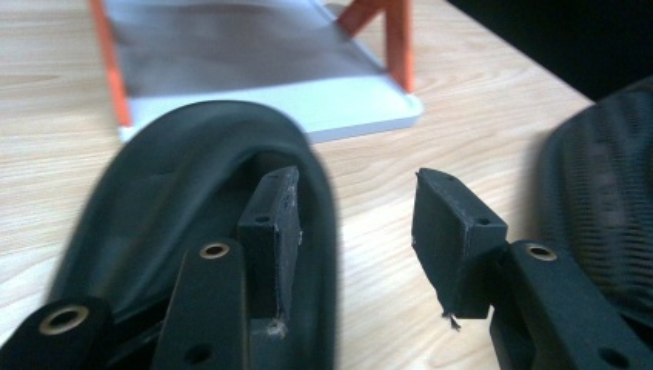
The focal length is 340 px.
Prompt: Is the spot at pixel (x=262, y=290) in excess of 39 millimeters from the lens? Answer yes or no.
Response: Yes.

Prompt: Which has the lower depth value, the spot at pixel (x=431, y=344) or the spot at pixel (x=509, y=79)?
Response: The spot at pixel (x=431, y=344) is closest.

Prompt: For this image, is the spot at pixel (x=381, y=235) less than 110 millimeters away from the camera? Answer yes or no.
Response: No.

Prompt: Tell me if the spot at pixel (x=94, y=258) is beyond 200 millimeters from the camera. Answer yes or no.
Response: No.

Prompt: When you look at this photo, can you tell me which of the two, the spot at pixel (x=68, y=178) or the spot at pixel (x=59, y=77), is positioned farther away from the camera that took it?
Response: Probably the spot at pixel (x=59, y=77).

Prompt: What's the length of the vector from the spot at pixel (x=59, y=77) to the spot at pixel (x=68, y=178)?
Response: Roughly 104 millimeters in a straight line.

Prompt: Distance, the spot at pixel (x=381, y=235) to the spot at pixel (x=262, y=290)?
Response: About 147 millimeters apart.

